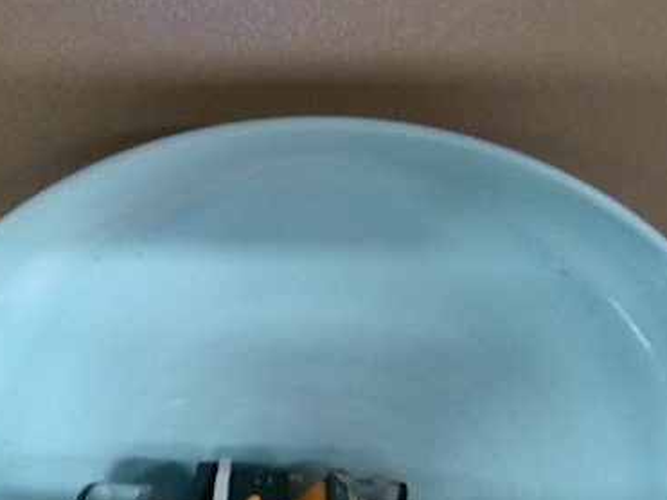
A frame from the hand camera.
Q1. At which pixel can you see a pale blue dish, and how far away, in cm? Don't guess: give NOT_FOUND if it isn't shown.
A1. 579,346, 13.9cm

